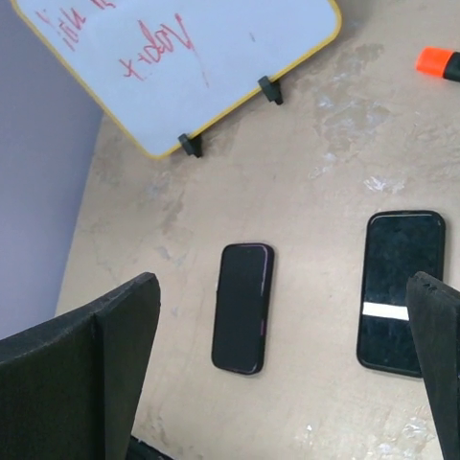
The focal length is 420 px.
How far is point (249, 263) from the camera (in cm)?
50.1
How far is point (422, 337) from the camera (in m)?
0.131
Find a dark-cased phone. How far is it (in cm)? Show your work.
Pixel: (247, 259)
Endpoints: (235, 372), (248, 243)
Apparent span = √((248 - 235)² + (372 - 243)²) = 130 px
Actual span ≈ 15.2 cm
Depth = focal length · actual span / apparent span = 420 · 15.2 / 130 = 49.1 cm
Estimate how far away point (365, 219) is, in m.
0.434
